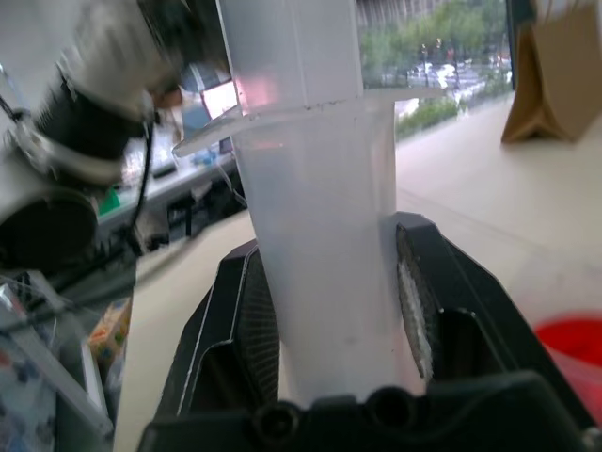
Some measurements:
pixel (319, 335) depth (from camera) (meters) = 0.09
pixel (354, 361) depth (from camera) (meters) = 0.09
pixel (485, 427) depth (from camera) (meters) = 0.05
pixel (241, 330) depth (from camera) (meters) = 0.07
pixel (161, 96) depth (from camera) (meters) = 0.24
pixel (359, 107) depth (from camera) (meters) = 0.07
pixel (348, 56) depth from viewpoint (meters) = 0.07
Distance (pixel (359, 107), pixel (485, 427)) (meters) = 0.06
